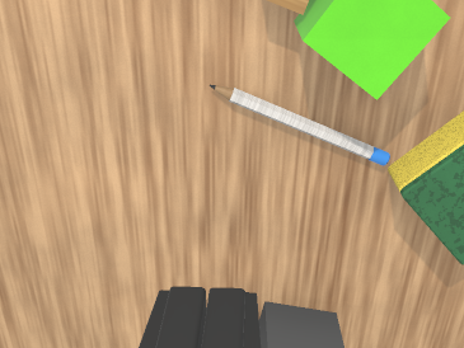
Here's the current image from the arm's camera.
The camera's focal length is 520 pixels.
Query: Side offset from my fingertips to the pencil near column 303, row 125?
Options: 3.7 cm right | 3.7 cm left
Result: 3.7 cm right
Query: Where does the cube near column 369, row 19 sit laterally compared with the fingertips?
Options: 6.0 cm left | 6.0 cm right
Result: 6.0 cm right
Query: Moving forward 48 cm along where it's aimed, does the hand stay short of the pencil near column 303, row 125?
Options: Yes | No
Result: No
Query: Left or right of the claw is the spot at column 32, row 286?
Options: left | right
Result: left
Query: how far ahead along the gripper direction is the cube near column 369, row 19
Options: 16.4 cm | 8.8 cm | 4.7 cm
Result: 16.4 cm
